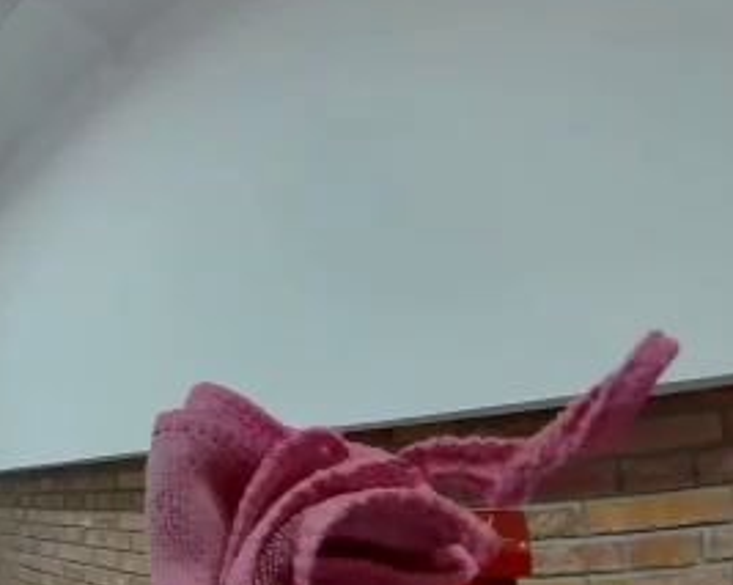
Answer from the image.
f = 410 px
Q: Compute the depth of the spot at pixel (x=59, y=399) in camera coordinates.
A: 90.0 cm.
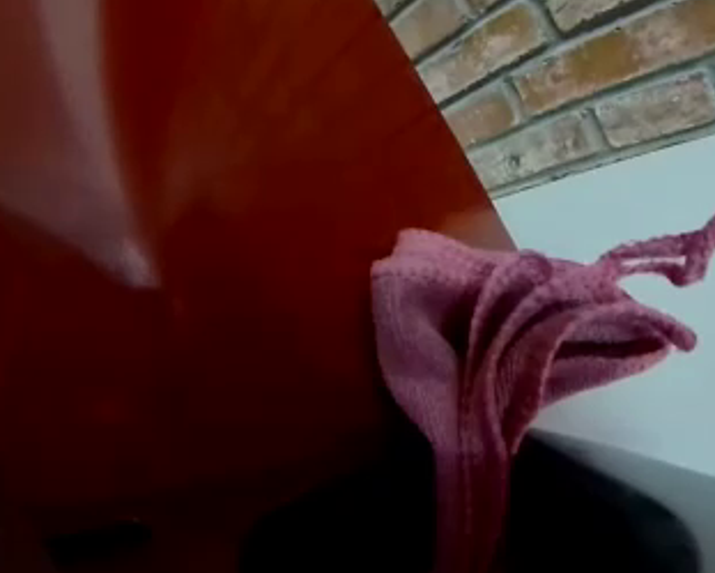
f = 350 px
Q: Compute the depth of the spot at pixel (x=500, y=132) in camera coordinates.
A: 33.6 cm.
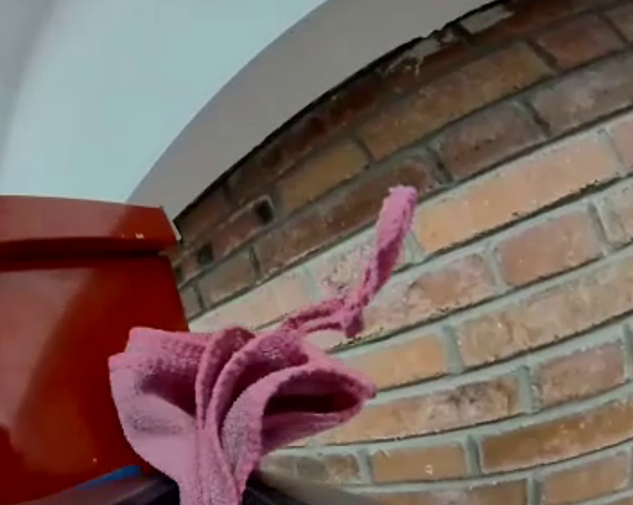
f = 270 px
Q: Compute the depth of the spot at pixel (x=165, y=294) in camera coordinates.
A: 12.1 cm.
